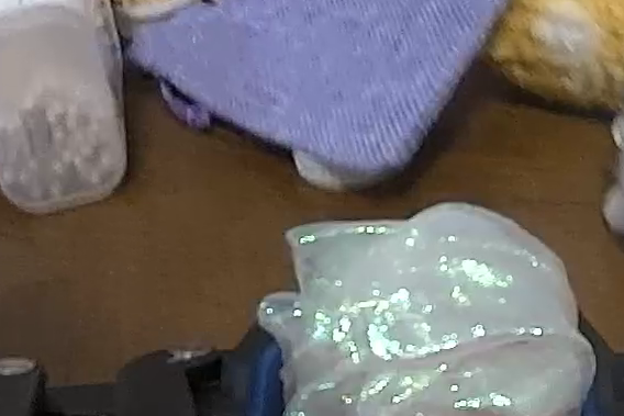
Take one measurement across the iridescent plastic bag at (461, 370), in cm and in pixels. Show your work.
True span: about 4.2 cm
Opposite edges: (285, 368), (592, 373)
Span in the image = sqrt((592 - 285)^2 + (373 - 368)^2) = 307 px
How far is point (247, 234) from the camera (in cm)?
22.1
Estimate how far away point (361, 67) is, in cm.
24.9
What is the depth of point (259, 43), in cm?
28.2
